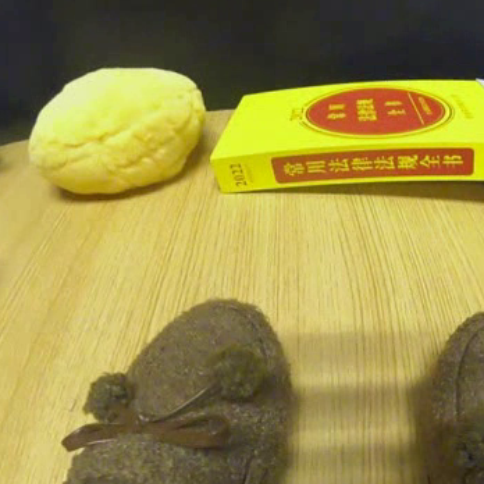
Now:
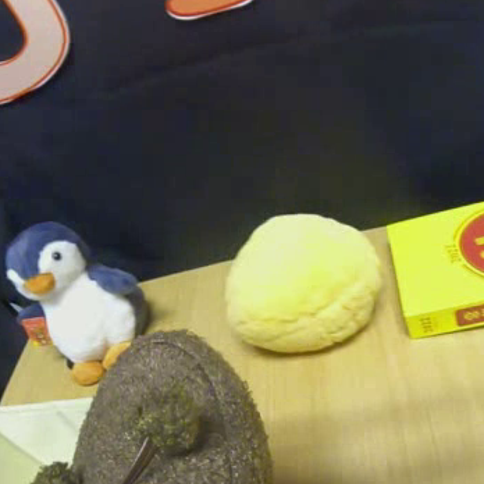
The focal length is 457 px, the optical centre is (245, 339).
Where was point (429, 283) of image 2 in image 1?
[254, 134]
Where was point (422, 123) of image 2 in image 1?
[317, 10]
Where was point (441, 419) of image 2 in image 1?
[215, 275]
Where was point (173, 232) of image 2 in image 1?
hidden
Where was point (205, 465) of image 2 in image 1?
moved
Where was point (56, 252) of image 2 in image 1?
out of view
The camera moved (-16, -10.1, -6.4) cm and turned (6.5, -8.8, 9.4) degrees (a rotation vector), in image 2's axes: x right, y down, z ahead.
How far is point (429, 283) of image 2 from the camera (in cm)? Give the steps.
Match in image 1: (254, 134)
Lens distortion: too large to triangulate
Depth ≈ 45.7 cm
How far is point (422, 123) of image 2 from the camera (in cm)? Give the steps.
Match in image 1: (317, 10)
Lens distortion: too large to triangulate
Depth ≈ 53.3 cm
